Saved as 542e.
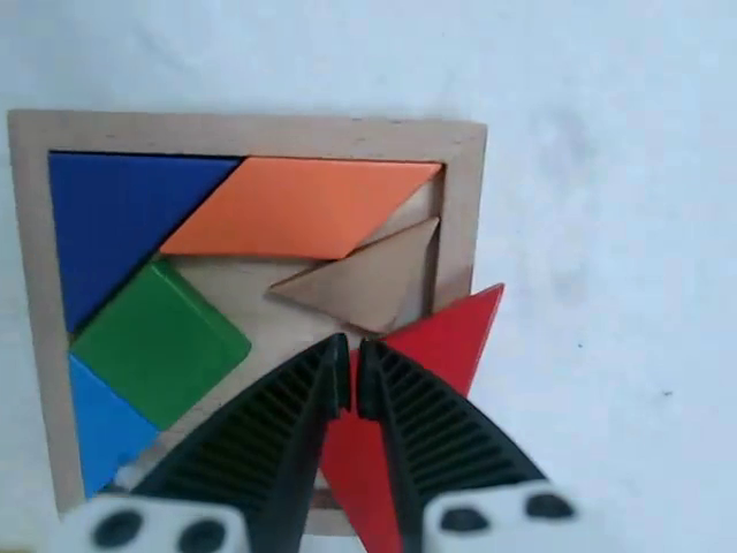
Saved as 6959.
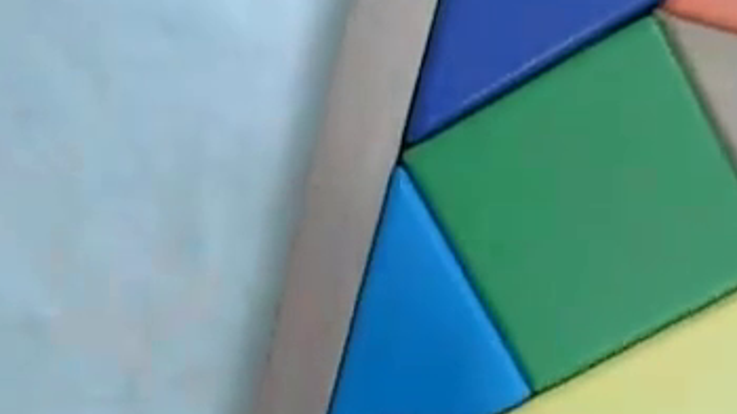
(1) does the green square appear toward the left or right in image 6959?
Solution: right
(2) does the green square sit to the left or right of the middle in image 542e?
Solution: left
